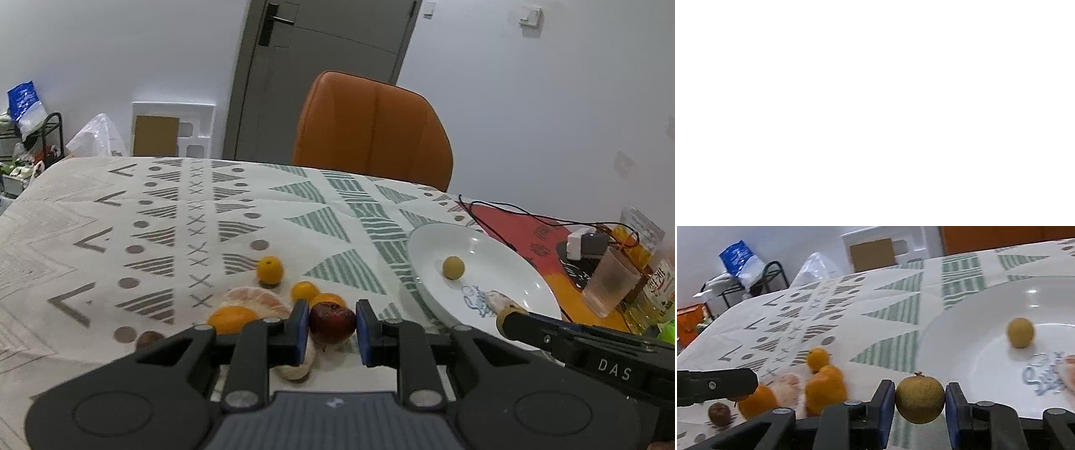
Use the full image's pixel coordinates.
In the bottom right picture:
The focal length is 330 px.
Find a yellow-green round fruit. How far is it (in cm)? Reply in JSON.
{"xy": [919, 399], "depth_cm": 12.7}
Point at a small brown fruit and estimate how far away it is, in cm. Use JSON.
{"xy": [718, 412], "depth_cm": 27.9}
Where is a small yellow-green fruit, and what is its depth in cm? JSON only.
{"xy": [1020, 332], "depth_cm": 27.9}
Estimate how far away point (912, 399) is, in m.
0.128
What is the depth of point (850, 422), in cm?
9.4
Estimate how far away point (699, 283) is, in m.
2.077
